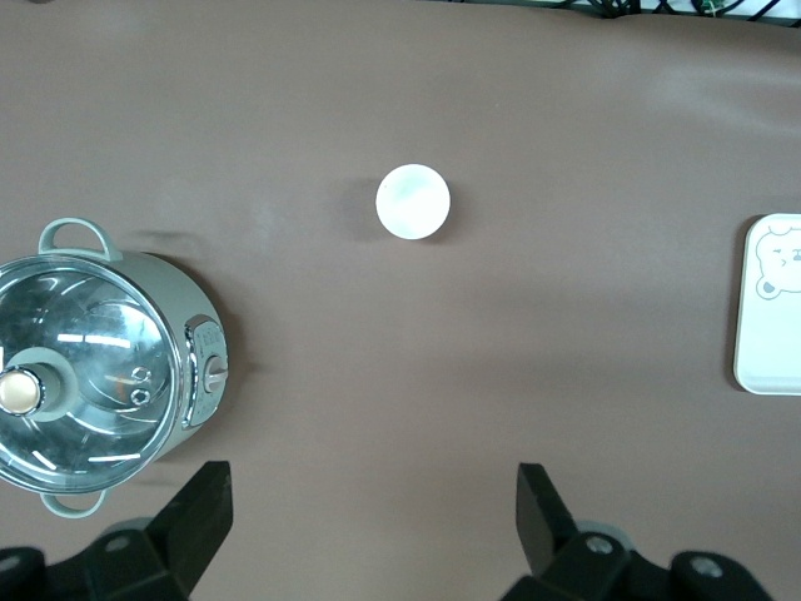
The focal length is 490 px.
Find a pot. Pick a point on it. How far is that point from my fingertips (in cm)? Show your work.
Where the fingertips would meet: at (374, 489), depth ≈ 16.4 cm
Pot: at (115, 353), depth ≈ 54.4 cm
Ahead = object depth - fingertip depth = 54.4 - 16.4 = 38.0 cm
Right of the fingertips ≈ -31.6 cm
Down from the fingertips ≈ -0.8 cm
Straight-line distance = √(ahead² + right² + down²) = √(38.0² + (-31.6)² + (-0.8)²) = 49.4 cm
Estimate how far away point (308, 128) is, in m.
0.581
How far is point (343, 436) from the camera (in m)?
0.615
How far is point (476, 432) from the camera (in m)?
0.613
